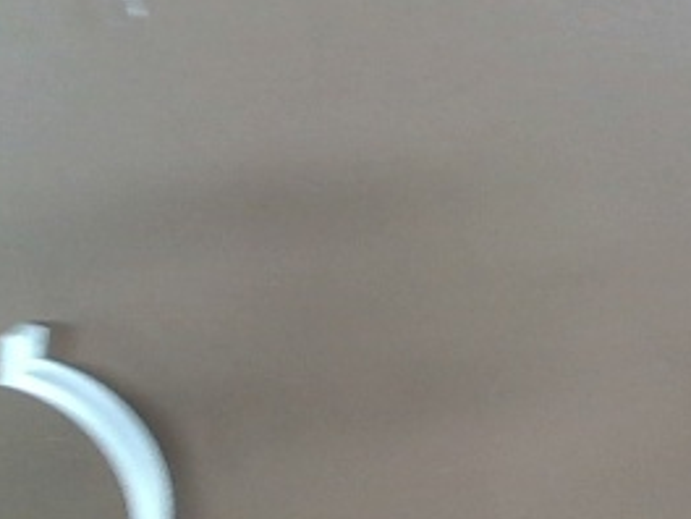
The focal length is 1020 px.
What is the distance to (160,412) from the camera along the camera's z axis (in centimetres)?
52.7

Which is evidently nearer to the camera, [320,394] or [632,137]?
[632,137]

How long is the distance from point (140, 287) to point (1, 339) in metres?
0.08

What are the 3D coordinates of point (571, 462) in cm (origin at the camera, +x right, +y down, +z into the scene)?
(11.4, 10.1, 50.0)

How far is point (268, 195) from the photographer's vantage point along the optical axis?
49.3 centimetres

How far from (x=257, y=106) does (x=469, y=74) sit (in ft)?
0.33

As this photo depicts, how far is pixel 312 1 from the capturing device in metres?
0.47

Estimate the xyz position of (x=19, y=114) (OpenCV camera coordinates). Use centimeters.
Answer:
(-15.4, -7.0, 50.2)

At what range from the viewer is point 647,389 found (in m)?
0.49

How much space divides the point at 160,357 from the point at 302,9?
0.609ft

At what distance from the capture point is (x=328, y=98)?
0.48 m

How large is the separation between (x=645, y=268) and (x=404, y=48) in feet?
0.51

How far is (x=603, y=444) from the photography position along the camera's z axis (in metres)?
0.50

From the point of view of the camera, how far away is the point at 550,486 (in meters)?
0.51

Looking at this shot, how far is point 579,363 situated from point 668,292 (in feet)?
0.18

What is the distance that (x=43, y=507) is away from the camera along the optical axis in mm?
549

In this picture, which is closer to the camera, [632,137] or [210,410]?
[632,137]

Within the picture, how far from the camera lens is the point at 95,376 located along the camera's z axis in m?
0.53

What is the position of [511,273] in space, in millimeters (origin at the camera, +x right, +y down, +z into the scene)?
(81, 7, 483)

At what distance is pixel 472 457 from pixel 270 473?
10.3 centimetres

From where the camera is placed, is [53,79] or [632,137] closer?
[632,137]
